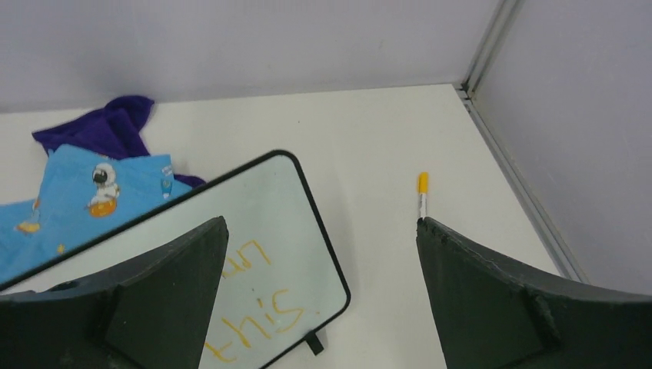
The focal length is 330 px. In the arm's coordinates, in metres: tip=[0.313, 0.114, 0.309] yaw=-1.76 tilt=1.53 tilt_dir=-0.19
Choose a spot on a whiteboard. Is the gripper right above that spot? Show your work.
Whiteboard: at (284, 294)
Spot straight below the gripper: (320, 348)
Error right in the picture ≈ -0.038 m
Error up in the picture ≈ 0.040 m
Picture right, in the arm's axes = (cos(yaw), sin(yaw)) = (cos(-1.76), sin(-1.76)) = (-0.188, -0.982)
Picture up, in the arm's axes = (-sin(yaw), cos(yaw)) = (0.982, -0.188)
Move = error right × picture right + error up × picture up = -0.038 × (-0.188, -0.982) + 0.040 × (0.982, -0.188) = (0.046, 0.030) m
Goal = tip + move = (0.313, 0.114) + (0.046, 0.030) = (0.359, 0.144) m
Length of the move = √(0.046² + 0.030²) = 0.055 m
Lined up (within 0.02 m)? 0.055 ≥ 0.02, so no
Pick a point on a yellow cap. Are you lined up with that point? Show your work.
Yellow cap: at (424, 174)
Spot straight below the gripper: (320, 348)
Error right in the picture ≈ 0.166 m
Error up in the picture ≈ 0.258 m
Picture right, in the arm's axes = (cos(yaw), sin(yaw)) = (cos(-1.76), sin(-1.76)) = (-0.188, -0.982)
Picture up, in the arm's axes = (-sin(yaw), cos(yaw)) = (0.982, -0.188)
Move = error right × picture right + error up × picture up = 0.166 × (-0.188, -0.982) + 0.258 × (0.982, -0.188) = (0.222, -0.212) m
Goal = tip + move = (0.313, 0.114) + (0.222, -0.212) = (0.535, -0.098) m
Length of the move = √(0.222² + (-0.212)²) = 0.307 m
Lined up (within 0.02 m)? 0.307 ≥ 0.02, so no
